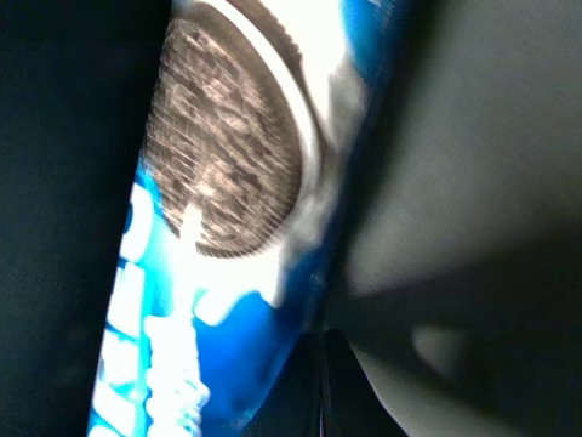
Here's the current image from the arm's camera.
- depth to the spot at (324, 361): 7.7 cm
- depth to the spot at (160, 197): 9.0 cm
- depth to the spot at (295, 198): 8.3 cm
